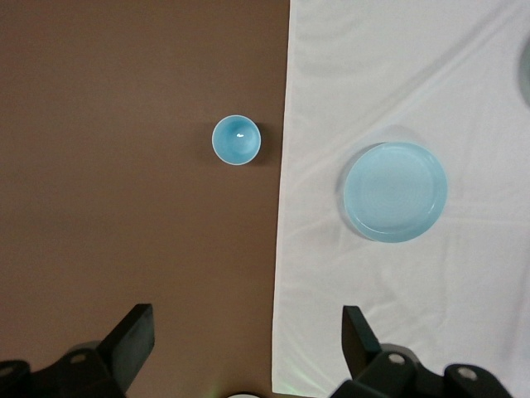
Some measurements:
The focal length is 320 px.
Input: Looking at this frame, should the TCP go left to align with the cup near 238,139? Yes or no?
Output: yes
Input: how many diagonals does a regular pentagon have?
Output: A regular pentagon has five diagonals.
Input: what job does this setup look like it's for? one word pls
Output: Tableware-arranging
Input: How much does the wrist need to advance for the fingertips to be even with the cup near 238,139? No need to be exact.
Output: 42 cm
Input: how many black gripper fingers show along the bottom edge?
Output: There are two black gripper fingers.
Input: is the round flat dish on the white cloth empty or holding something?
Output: Empty
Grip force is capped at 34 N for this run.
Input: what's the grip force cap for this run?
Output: The grip force cap is 34 N.
